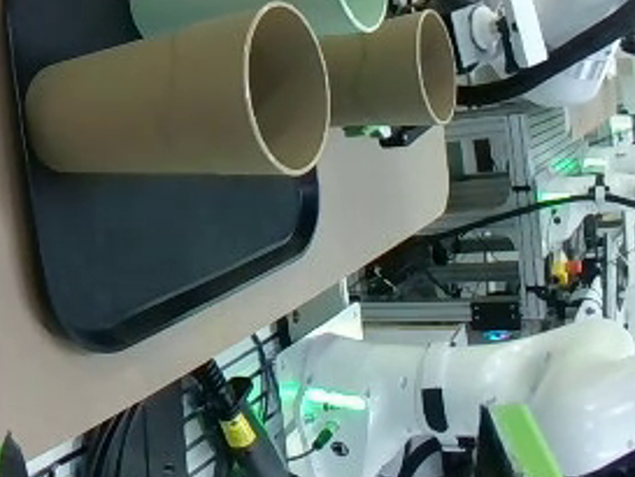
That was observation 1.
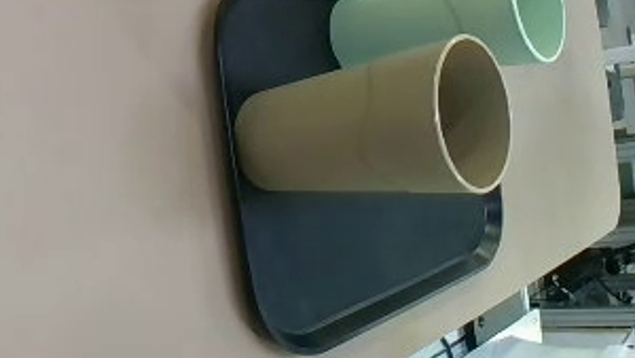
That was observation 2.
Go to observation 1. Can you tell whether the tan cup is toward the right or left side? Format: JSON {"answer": "left"}
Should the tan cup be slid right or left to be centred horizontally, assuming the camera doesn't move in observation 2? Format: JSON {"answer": "left"}
